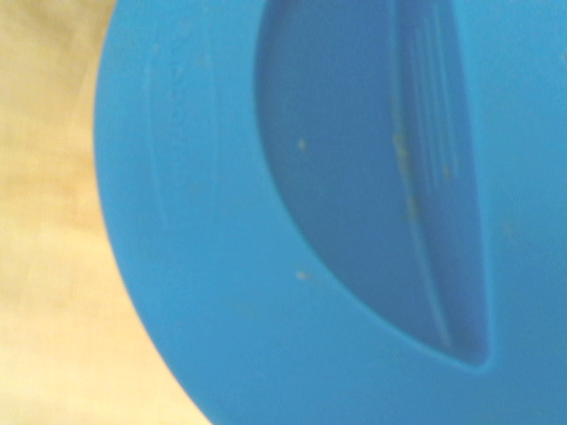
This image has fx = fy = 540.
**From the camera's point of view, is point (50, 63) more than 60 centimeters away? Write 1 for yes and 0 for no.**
0

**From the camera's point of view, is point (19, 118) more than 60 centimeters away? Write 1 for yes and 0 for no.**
0

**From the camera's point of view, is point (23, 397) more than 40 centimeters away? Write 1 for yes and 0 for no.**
0

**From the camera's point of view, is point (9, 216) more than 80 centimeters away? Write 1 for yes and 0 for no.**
0

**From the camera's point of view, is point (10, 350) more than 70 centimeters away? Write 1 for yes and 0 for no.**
0

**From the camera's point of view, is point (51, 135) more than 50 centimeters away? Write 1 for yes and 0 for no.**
0

